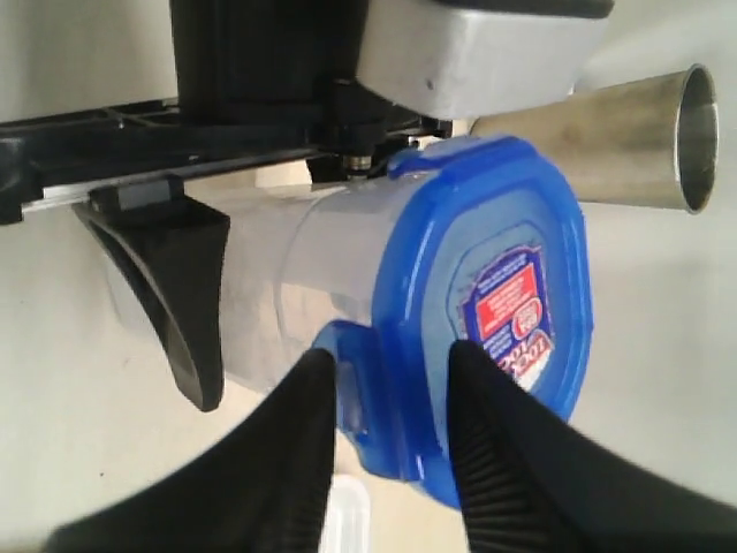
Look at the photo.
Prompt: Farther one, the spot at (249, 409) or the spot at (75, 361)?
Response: spot at (249, 409)

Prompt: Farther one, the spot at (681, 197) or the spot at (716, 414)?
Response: spot at (716, 414)

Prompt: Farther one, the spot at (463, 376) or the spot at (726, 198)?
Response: spot at (726, 198)

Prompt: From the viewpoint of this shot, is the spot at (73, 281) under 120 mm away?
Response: no

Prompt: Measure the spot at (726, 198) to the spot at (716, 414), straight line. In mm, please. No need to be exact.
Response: 165

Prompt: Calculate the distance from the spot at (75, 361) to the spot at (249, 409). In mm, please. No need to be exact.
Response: 88

